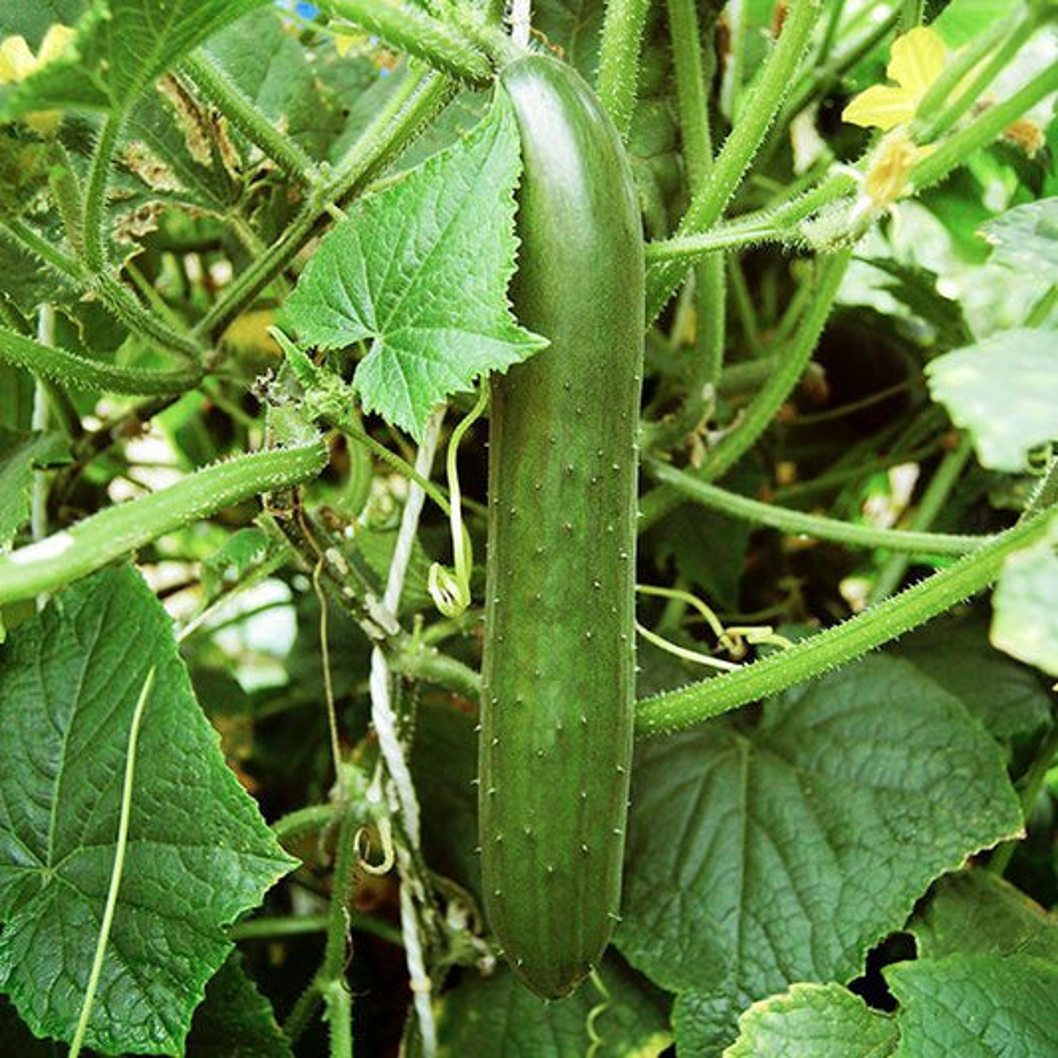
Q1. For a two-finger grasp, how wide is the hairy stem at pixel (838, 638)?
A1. ~10mm.

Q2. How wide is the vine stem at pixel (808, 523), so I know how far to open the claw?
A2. ~7mm.

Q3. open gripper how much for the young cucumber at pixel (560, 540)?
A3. ~39mm.

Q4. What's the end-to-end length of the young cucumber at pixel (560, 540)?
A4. ~246mm.

